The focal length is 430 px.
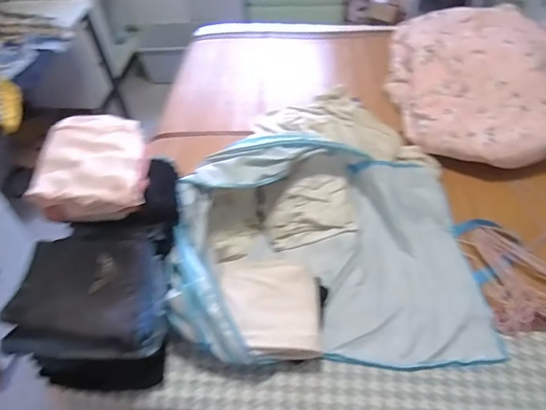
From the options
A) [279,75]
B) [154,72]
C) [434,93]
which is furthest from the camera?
[154,72]

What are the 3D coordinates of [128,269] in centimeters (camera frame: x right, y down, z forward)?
(-32.4, 14.4, 95.2)

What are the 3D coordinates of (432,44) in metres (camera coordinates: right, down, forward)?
(0.615, -0.619, 1.639)

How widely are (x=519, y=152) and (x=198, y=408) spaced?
1201mm

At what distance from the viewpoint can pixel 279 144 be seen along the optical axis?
1209 millimetres

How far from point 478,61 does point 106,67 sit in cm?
169.1

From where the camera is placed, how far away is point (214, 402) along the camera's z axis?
962 millimetres

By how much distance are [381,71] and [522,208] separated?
89.8 centimetres

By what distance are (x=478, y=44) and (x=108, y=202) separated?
4.494 feet

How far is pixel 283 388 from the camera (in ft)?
3.15

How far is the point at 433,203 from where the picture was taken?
1.27 metres

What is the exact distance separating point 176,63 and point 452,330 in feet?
7.79

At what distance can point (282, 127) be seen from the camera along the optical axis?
1.48 metres

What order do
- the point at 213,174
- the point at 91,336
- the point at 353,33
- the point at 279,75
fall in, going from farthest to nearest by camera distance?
the point at 353,33 → the point at 279,75 → the point at 213,174 → the point at 91,336

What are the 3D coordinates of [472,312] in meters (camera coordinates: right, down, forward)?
(0.511, 0.277, 1.090)

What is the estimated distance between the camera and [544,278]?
1.13m

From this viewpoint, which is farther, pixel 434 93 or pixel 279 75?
pixel 279 75

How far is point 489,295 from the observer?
1118 millimetres

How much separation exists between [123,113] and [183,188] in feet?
4.53

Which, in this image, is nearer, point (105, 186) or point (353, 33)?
point (105, 186)

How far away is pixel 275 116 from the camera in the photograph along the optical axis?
5.156 ft

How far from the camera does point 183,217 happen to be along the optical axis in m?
1.10

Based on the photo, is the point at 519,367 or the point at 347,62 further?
the point at 347,62
